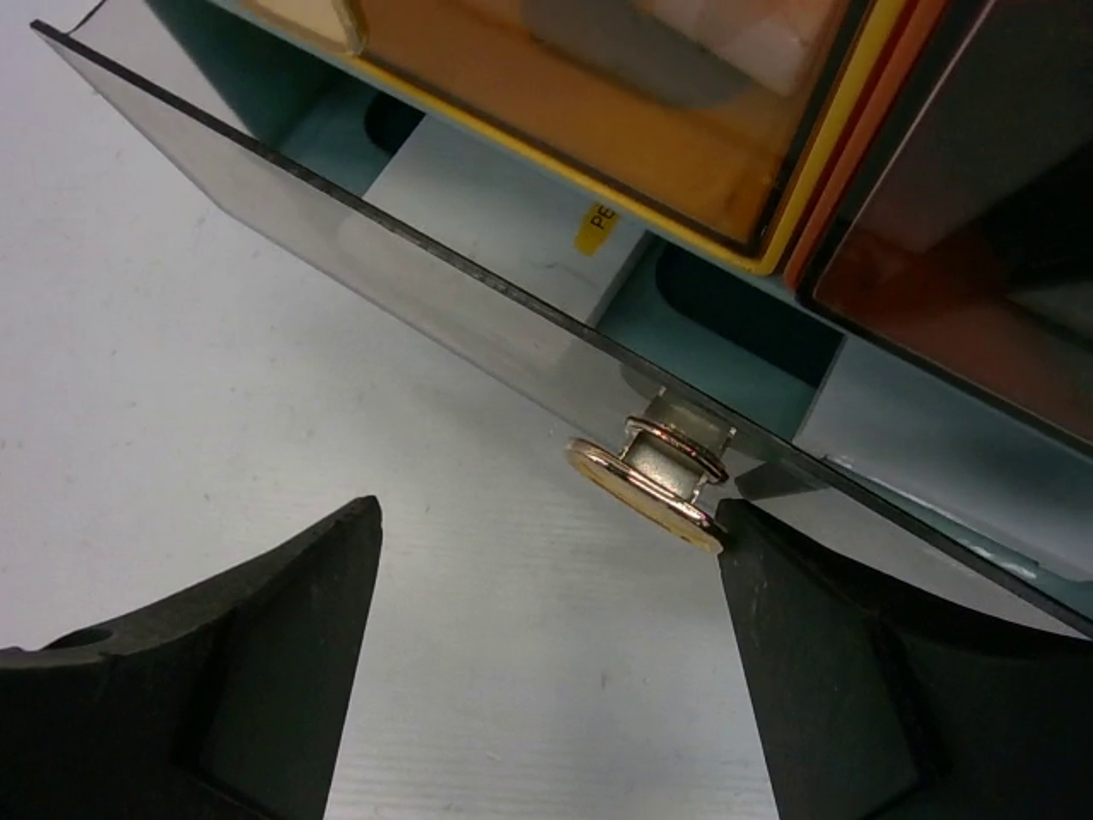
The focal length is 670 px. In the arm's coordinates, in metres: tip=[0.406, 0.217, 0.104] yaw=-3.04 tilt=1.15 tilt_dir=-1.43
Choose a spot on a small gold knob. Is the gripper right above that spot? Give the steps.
Small gold knob: at (646, 487)
Where the gripper would land: (579, 566)
Error right in the picture ≈ 0.022 m
Error up in the picture ≈ 0.004 m
Picture right, in the arm's axes = (cos(yaw), sin(yaw)) = (cos(-3.04), sin(-3.04)) = (-0.995, -0.101)
Picture up, in the arm's axes = (-sin(yaw), cos(yaw)) = (0.101, -0.995)
Move = error right × picture right + error up × picture up = 0.022 × (-0.995, -0.101) + 0.004 × (0.101, -0.995) = (-0.021, -0.006) m
Goal = tip + move = (0.406, 0.217) + (-0.021, -0.006) = (0.385, 0.211) m
Distance to move = √((-0.021)² + (-0.006)²) = 0.022 m
Lined up (within 0.02 m)? 0.022 ≥ 0.02, so no
